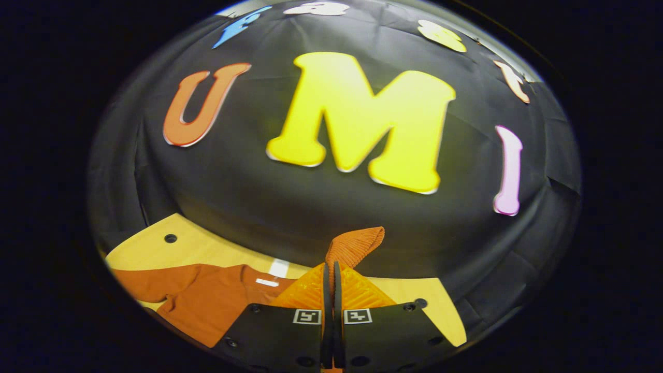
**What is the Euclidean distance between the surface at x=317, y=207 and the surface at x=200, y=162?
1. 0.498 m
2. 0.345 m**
2

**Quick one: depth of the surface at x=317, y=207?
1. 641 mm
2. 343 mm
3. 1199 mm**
2

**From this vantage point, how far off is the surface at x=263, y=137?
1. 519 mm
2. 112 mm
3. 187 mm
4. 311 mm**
4

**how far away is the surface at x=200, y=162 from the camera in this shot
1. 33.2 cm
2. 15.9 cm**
1

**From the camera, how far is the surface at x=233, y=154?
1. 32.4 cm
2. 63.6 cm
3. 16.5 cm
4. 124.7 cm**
1

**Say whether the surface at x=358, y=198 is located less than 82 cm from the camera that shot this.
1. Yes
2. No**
1

